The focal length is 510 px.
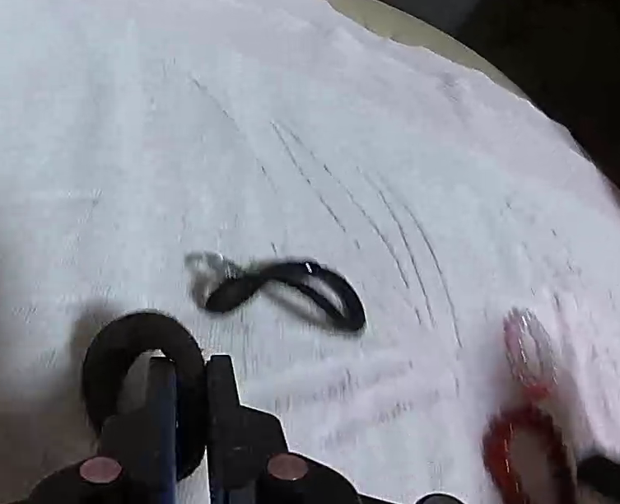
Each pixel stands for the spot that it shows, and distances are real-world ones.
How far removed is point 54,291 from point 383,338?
0.126 metres

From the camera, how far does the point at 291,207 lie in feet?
0.740

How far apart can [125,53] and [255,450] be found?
0.240 m

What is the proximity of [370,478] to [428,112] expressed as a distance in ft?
0.892

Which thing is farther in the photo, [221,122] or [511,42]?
[511,42]

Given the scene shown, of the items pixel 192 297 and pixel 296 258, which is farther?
pixel 296 258

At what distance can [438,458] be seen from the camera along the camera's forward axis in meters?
0.178

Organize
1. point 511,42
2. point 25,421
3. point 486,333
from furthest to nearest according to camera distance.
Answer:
point 511,42, point 486,333, point 25,421

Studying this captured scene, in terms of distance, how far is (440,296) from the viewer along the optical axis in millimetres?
233

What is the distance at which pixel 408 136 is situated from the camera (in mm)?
317

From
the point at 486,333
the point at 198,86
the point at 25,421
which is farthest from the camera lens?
the point at 198,86

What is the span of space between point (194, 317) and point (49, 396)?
0.186 feet

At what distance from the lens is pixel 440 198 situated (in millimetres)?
287

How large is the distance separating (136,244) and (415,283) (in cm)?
12.6

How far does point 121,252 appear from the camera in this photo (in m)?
0.172

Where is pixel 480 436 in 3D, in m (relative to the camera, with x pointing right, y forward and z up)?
(0.075, 0.195, -0.075)

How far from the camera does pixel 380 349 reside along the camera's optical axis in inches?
7.77

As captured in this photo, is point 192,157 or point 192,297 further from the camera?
point 192,157

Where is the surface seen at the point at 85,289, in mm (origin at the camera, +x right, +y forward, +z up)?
(-74, 156, -13)

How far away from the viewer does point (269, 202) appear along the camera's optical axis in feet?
0.726

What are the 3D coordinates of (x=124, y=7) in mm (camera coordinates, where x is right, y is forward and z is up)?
(-115, 290, 164)

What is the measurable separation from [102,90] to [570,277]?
31.1 centimetres

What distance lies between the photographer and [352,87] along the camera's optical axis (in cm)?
32.9
